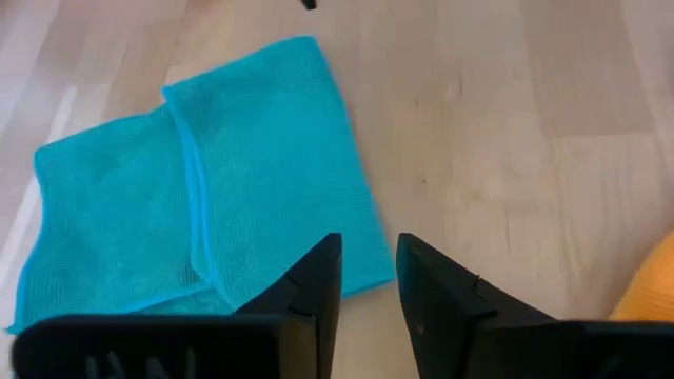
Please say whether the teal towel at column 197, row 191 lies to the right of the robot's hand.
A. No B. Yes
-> A
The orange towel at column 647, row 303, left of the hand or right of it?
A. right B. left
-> A
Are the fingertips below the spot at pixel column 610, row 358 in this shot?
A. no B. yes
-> A
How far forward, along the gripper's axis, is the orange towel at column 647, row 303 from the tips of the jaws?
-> 0.005 m.
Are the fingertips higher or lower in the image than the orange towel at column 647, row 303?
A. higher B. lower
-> A
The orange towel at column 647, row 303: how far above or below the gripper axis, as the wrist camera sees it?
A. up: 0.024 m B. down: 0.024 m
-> B
